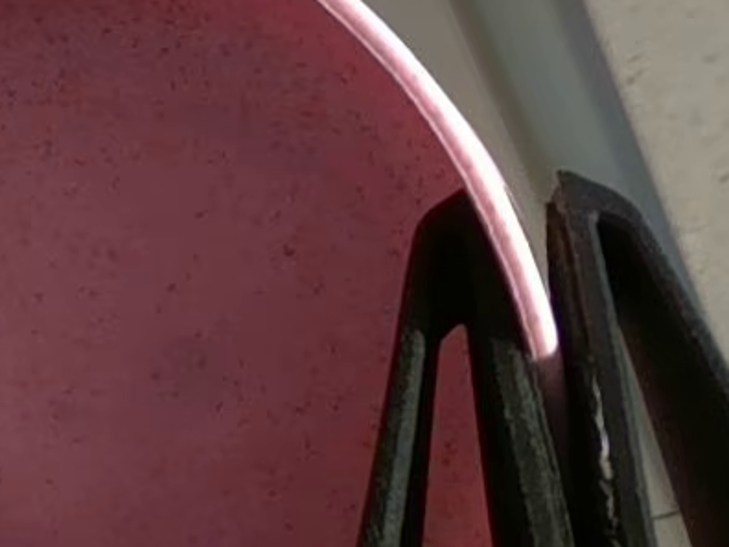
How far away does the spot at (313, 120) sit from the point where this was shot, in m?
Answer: 0.152 m
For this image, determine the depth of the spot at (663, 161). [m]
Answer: 0.271 m
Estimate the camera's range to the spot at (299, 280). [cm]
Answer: 16.2 cm
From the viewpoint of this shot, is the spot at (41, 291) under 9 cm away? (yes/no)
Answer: no
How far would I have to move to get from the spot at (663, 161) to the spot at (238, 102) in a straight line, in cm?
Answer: 14.3 cm
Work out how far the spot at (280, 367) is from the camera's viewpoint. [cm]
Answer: 16.6 cm
